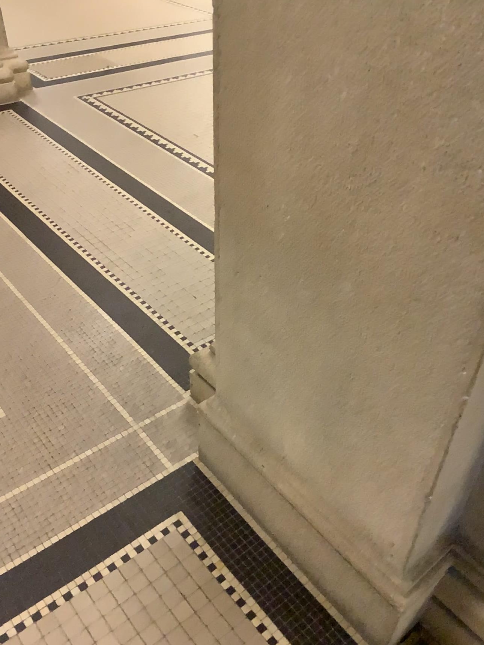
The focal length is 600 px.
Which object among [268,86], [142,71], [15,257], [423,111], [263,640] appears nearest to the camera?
[423,111]

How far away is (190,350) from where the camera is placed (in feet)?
6.77

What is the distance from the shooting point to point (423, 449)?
1.02 meters

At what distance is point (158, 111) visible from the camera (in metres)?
4.06

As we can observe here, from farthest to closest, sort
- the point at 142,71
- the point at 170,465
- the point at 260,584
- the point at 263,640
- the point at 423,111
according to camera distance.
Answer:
the point at 142,71
the point at 170,465
the point at 260,584
the point at 263,640
the point at 423,111

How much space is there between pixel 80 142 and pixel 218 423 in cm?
262

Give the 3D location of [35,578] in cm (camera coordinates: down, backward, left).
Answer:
(63, -146, 51)

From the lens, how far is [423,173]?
0.80 metres

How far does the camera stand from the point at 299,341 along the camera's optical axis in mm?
1191

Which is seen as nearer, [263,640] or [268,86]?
[268,86]

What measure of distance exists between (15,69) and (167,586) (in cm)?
399

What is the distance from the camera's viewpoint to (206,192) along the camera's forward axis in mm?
3093

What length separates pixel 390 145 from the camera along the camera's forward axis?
830mm

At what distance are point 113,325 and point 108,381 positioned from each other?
30 centimetres

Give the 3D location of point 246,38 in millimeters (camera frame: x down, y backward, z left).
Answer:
(-461, -970, -7)

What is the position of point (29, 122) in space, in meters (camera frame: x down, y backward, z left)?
(-1.30, -3.89, 1.39)

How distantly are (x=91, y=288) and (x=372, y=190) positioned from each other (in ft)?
5.70

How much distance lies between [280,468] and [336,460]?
222 mm

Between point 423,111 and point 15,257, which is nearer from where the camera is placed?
point 423,111

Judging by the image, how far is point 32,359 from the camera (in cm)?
209

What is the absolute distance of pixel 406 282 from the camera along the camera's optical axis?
0.90m

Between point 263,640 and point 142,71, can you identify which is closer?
point 263,640

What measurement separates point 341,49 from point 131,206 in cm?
227
